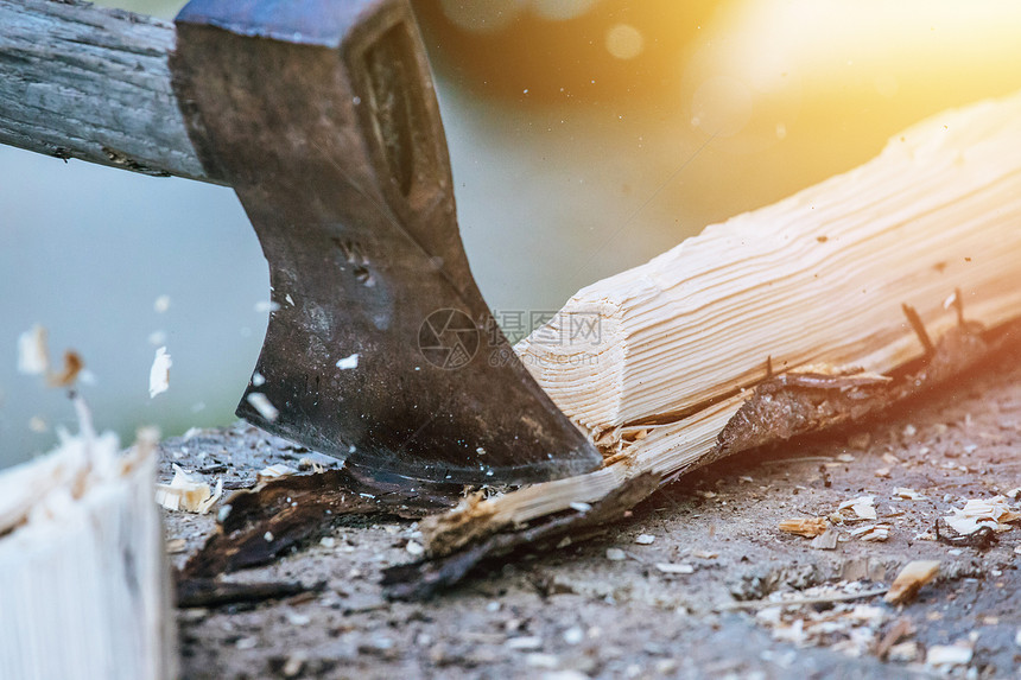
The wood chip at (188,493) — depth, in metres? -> 0.378
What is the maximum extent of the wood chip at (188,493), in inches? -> 1.0
